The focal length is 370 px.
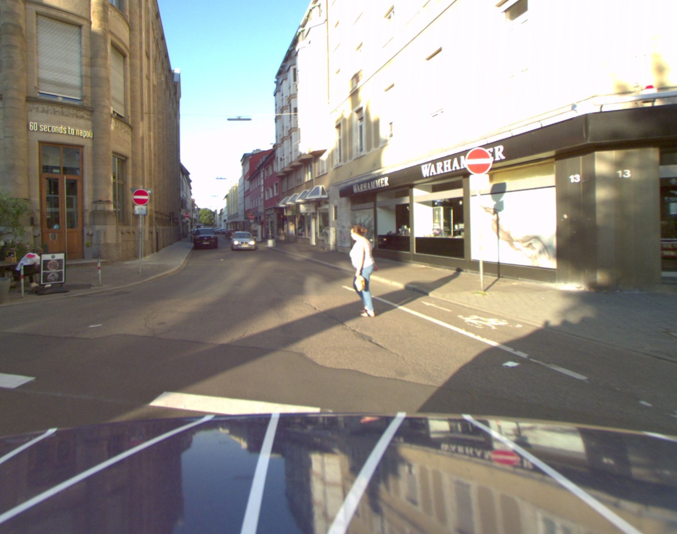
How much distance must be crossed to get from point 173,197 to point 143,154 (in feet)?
68.1

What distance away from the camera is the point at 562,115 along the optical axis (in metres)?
8.98

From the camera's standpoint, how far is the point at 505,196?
422 inches

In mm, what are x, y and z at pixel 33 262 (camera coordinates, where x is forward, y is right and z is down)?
(9280, -8664, -86)

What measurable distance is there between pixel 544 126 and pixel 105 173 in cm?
1628

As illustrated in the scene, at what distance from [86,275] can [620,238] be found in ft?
50.6

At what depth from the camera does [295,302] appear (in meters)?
8.61

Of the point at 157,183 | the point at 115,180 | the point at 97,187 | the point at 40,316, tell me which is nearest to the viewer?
the point at 40,316

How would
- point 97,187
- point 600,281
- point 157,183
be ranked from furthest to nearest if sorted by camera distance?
1. point 157,183
2. point 97,187
3. point 600,281

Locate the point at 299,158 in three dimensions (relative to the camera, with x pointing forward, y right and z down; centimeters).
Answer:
(2978, -343, -894)

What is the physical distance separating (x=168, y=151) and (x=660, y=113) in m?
35.9

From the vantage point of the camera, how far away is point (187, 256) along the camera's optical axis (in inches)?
830

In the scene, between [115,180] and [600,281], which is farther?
[115,180]

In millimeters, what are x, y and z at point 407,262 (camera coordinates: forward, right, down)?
(15741, 2575, -257)

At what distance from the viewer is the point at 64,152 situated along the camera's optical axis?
14729 millimetres

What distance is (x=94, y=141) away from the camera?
14.7 meters

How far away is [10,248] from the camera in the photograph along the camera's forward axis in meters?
10.2

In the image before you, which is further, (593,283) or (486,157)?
(486,157)

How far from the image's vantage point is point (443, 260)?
44.3ft

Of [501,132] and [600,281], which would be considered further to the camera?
[501,132]

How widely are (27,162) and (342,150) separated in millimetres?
15804

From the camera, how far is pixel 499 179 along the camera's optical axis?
1186 centimetres

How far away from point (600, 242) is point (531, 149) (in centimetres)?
238
